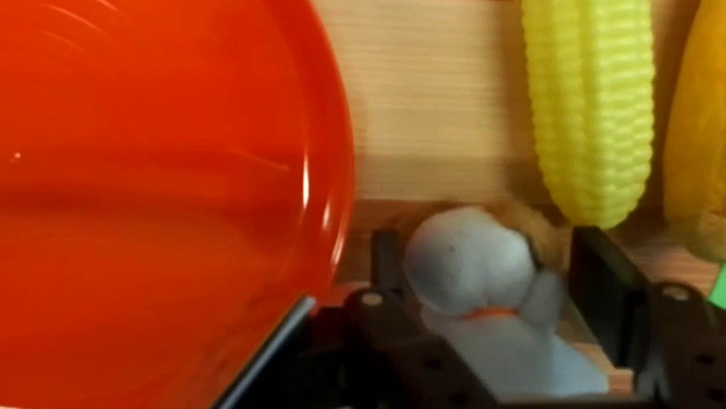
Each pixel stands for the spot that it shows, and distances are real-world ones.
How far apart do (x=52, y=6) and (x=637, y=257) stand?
19.1 cm

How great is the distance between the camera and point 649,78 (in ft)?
0.48

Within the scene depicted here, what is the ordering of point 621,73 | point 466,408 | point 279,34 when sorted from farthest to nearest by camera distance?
point 279,34 → point 621,73 → point 466,408

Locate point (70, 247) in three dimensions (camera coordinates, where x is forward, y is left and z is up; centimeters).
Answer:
(18.1, 8.7, -1.3)

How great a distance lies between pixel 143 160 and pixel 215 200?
0.02 meters

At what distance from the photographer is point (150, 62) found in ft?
0.55

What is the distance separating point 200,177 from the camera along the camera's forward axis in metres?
0.18

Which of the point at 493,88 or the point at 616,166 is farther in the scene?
the point at 493,88

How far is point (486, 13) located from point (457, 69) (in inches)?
0.71

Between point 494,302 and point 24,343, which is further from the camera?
point 24,343

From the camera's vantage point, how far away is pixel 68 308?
18.6 cm

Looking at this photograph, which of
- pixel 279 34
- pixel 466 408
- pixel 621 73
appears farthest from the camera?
pixel 279 34

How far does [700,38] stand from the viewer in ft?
0.51

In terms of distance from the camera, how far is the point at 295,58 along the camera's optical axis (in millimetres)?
169

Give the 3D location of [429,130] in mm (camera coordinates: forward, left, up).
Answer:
(180, -20, 23)

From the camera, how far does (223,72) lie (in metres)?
0.17

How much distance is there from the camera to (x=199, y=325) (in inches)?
7.45

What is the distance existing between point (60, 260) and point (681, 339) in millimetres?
167

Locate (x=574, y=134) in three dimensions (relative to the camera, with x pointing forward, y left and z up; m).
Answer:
(0.148, -0.054, 0.018)

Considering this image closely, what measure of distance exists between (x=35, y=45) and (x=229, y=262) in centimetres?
8.0

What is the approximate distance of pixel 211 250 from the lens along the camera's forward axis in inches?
7.24

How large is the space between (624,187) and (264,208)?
10.3 centimetres

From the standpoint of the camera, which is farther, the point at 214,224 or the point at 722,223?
the point at 214,224
